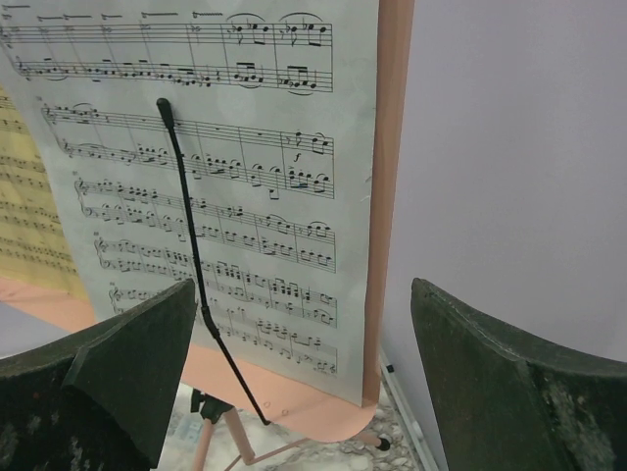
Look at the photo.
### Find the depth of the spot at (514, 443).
7.1 cm

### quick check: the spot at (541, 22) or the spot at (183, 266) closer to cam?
The spot at (183, 266)

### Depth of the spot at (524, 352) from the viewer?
7.7 cm

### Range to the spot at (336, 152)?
15.5 cm

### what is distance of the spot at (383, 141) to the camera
14.6 cm

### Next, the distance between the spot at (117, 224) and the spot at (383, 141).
18.2 cm

